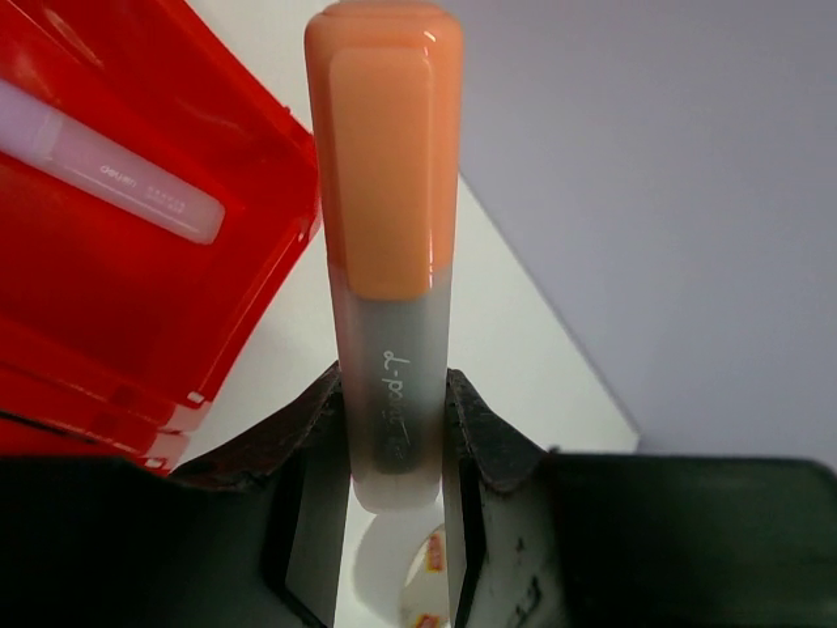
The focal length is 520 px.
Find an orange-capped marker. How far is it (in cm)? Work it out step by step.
Pixel: (389, 236)
Opposite edges: (327, 257), (453, 257)
Apparent size = 453 - 327 = 126 px
Real size ≈ 2.4 cm
Distance = focal length × real size / apparent size = 520 × 2.4 / 126 = 9.9 cm
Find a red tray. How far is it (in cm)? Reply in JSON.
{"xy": [119, 301], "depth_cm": 22.4}
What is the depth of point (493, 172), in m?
0.37
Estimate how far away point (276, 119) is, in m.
0.19
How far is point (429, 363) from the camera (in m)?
0.11
